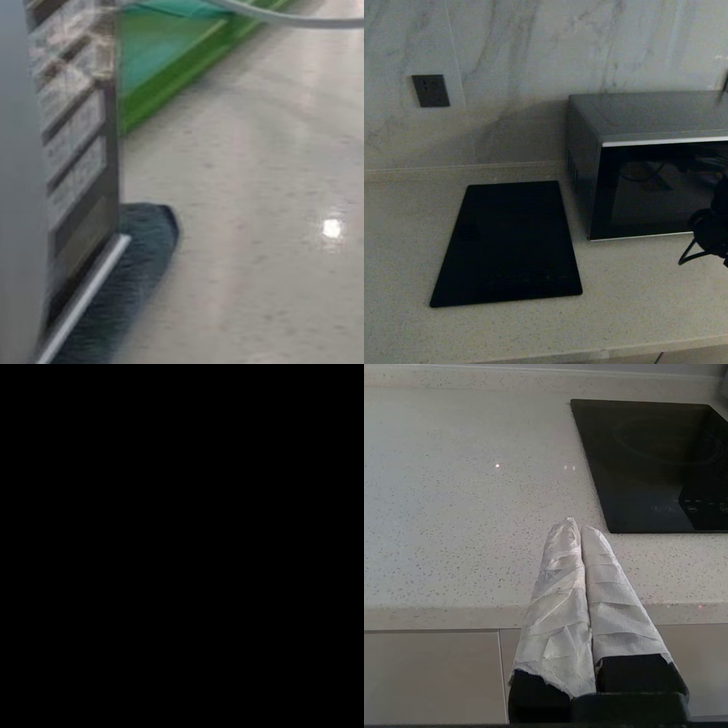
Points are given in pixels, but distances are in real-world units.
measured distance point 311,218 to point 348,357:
4 in
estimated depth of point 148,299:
14 in
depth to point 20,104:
7 in
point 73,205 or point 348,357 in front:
Point 73,205
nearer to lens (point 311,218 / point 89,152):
Point 89,152
